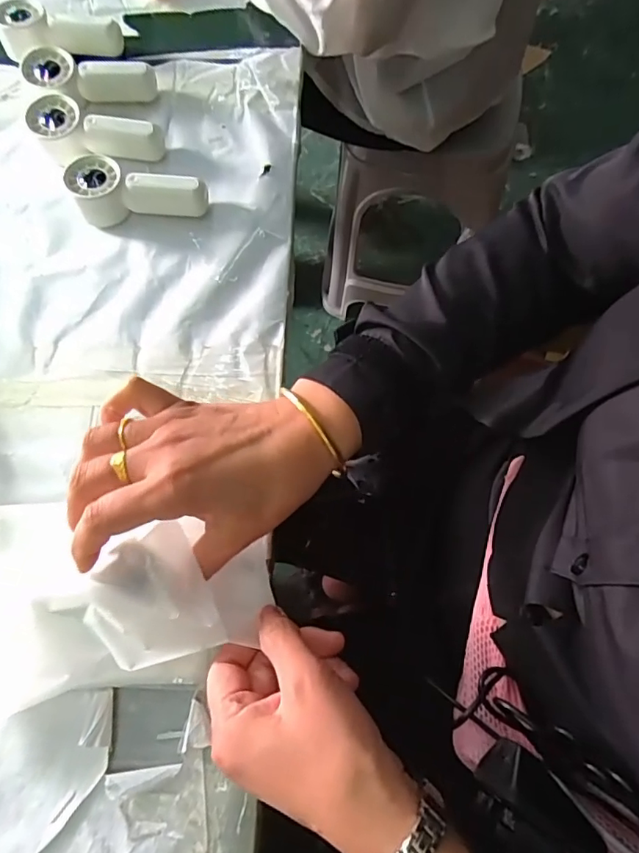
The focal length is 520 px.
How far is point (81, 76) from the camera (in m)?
0.449
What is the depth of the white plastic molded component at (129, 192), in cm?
42.5
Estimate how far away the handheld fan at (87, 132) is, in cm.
44.8
